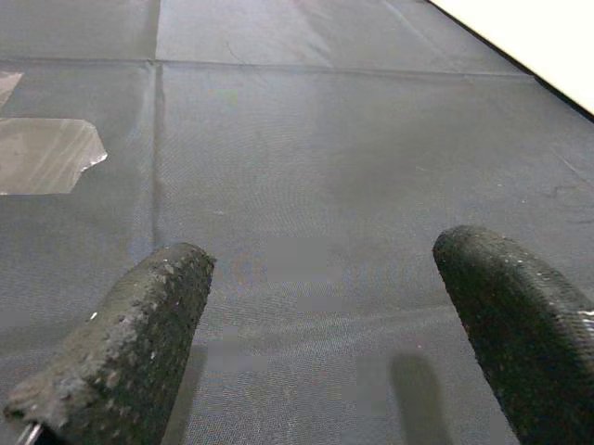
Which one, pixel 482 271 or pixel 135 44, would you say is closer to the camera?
pixel 482 271

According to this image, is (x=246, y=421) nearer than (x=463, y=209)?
Yes

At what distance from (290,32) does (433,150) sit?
0.187m

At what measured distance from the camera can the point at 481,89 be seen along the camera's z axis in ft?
1.087

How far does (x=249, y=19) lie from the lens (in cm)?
36.2

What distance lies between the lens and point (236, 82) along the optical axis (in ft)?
0.931

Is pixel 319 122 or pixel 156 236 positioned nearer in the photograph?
pixel 156 236

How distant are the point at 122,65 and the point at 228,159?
0.418ft

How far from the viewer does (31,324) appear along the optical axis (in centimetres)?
14.7

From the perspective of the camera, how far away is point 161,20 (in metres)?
0.333

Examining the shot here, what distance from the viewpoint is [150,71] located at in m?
0.276

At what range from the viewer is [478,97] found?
0.321 metres

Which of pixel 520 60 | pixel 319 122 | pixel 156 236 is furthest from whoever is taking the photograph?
pixel 520 60

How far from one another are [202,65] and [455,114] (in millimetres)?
200

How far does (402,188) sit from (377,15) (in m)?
0.273

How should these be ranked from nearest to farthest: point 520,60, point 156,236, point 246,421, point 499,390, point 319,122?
1. point 499,390
2. point 246,421
3. point 156,236
4. point 319,122
5. point 520,60

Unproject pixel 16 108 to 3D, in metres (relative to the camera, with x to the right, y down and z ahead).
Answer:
(-0.169, -0.063, 0.225)

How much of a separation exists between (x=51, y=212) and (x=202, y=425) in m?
0.122

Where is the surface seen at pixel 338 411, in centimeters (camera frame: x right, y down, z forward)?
(1.4, 7.4, 14.3)

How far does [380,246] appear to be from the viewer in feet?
0.643

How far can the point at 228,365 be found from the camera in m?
0.147

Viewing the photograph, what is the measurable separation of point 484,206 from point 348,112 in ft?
0.373

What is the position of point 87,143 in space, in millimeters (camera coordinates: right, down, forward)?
(-122, -41, 215)
